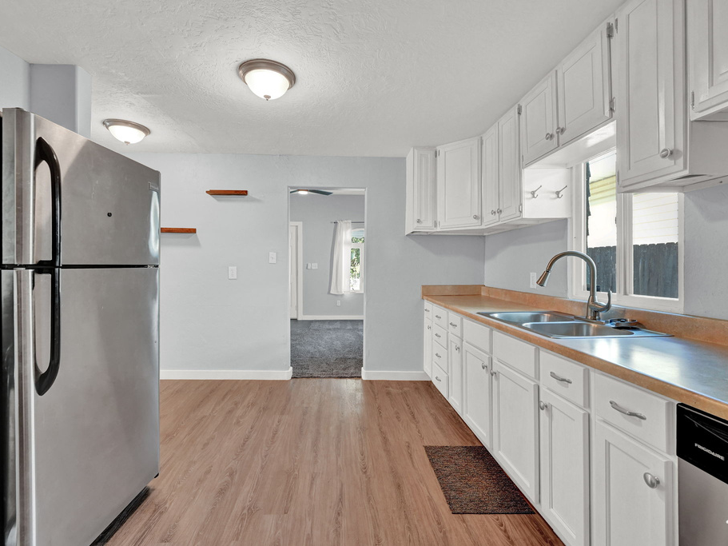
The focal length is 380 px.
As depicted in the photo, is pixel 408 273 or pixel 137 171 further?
pixel 408 273

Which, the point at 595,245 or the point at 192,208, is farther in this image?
the point at 192,208

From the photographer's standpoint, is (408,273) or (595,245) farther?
(408,273)

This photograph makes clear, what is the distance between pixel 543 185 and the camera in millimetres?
2480

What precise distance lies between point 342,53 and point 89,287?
64.7 inches

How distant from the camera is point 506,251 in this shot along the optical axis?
345cm

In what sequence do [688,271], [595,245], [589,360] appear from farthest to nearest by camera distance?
[595,245] → [688,271] → [589,360]

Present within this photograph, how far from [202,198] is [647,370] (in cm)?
384

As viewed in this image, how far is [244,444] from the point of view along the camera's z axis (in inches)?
97.2

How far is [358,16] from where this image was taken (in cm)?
169

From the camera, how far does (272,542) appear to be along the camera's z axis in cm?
161

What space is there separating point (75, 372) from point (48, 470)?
33 cm

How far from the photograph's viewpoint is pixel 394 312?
3944mm

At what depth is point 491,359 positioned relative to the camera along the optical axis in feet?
7.14

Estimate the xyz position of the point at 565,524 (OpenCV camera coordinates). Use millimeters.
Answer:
(765, 959, 1458)

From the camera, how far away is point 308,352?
4.96 m

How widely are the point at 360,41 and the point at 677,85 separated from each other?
4.37ft

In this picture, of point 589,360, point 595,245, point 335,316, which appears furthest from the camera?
point 335,316

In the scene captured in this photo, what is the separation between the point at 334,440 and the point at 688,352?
6.52 feet

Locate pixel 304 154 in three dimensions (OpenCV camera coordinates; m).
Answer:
(-0.61, -1.21, 3.85)

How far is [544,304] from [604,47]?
5.36 ft

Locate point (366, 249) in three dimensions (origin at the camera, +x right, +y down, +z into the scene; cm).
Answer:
(2, -24, 389)

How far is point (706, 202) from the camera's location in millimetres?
1573
